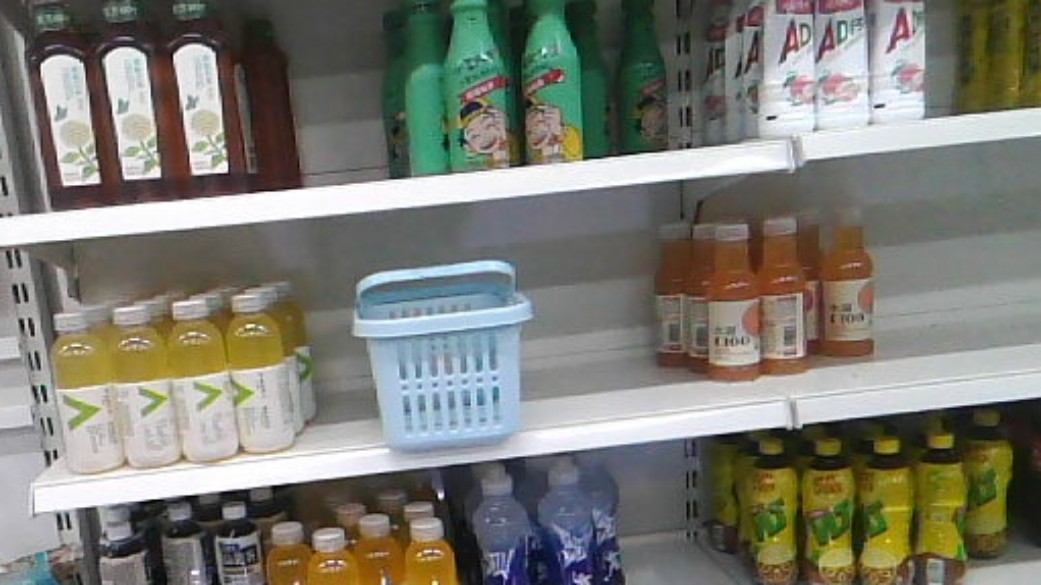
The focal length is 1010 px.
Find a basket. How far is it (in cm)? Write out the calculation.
Location: (443, 357)
Opposite edges: (371, 365), (521, 348)
Span in the image = sqrt((521 - 371)^2 + (365 - 348)^2) = 151 px
Physical span: about 16.2 cm
Depth = focal length * physical span / span in the image = 1010 * 16.2 / 151 = 108.4 cm
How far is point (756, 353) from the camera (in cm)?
126.9
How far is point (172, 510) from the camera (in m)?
1.286
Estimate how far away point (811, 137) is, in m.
1.089
